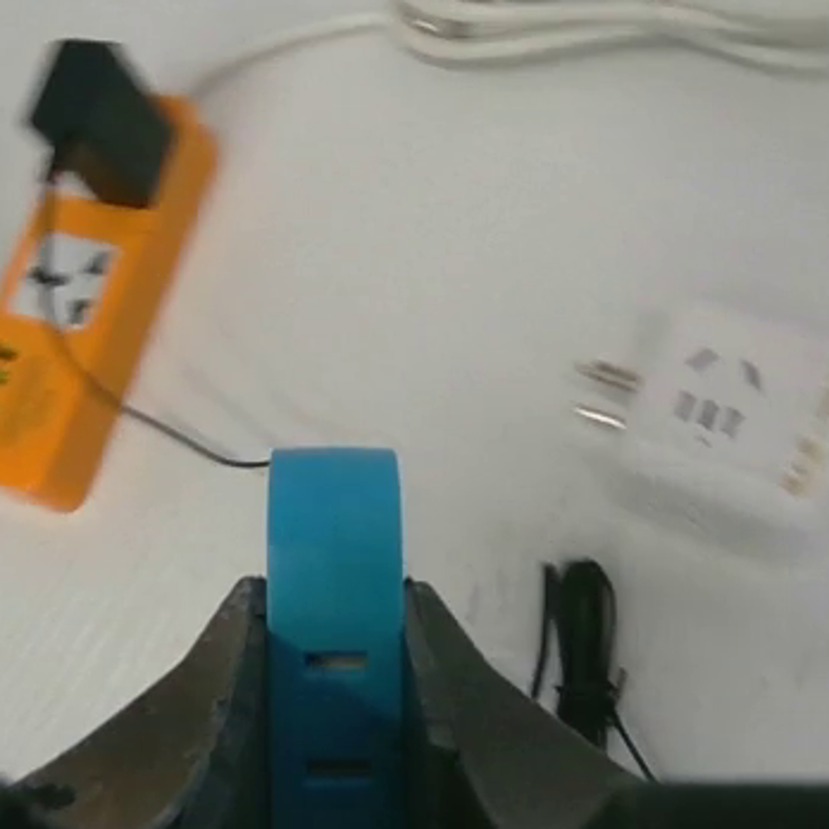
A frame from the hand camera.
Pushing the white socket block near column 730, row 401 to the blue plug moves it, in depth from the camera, closer
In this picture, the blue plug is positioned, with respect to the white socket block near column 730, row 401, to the left.
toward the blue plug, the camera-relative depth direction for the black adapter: closer
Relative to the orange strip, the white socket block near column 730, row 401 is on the right in the image.
